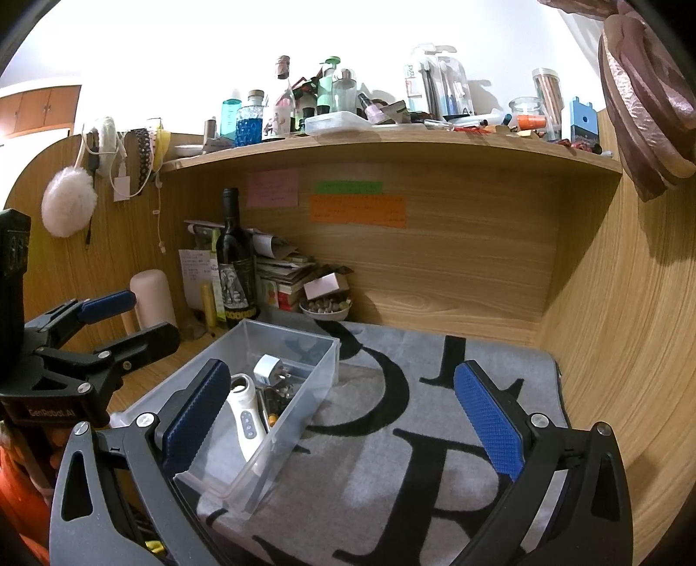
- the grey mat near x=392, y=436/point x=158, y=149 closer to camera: the grey mat near x=392, y=436
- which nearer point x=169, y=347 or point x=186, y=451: point x=186, y=451
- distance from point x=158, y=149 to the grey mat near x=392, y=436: 24.5 inches
